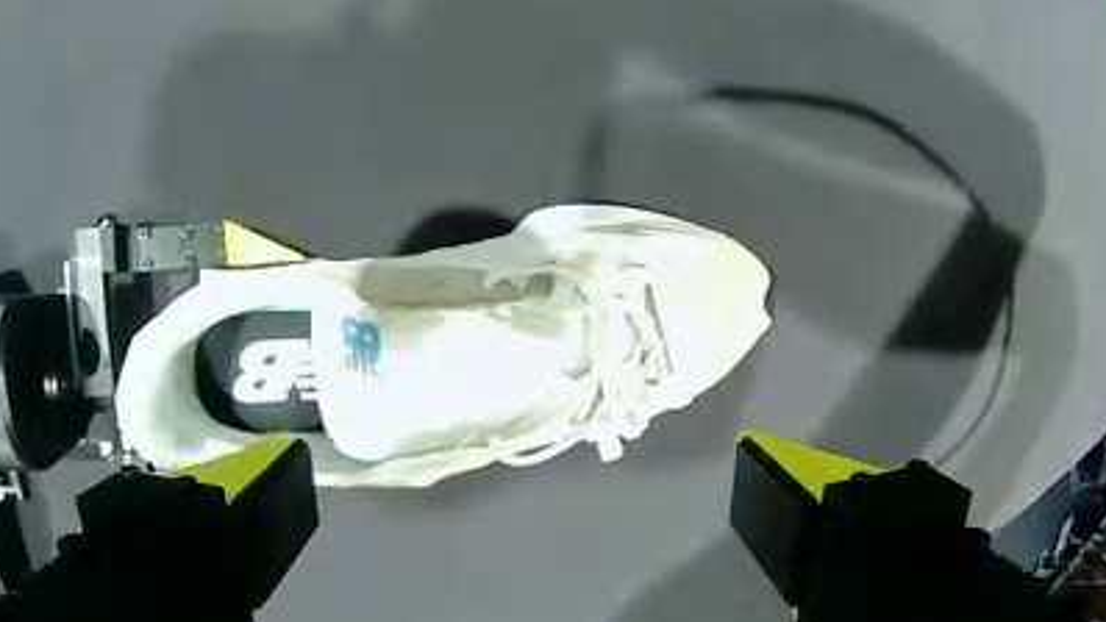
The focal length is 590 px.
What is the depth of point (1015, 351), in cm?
36.0
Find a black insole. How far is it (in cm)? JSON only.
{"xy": [254, 359], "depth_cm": 23.9}
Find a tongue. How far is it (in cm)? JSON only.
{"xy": [415, 379], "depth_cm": 19.9}
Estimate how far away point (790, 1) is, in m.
0.317
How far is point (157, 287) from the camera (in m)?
0.268
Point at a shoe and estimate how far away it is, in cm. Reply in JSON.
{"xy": [540, 342], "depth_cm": 21.4}
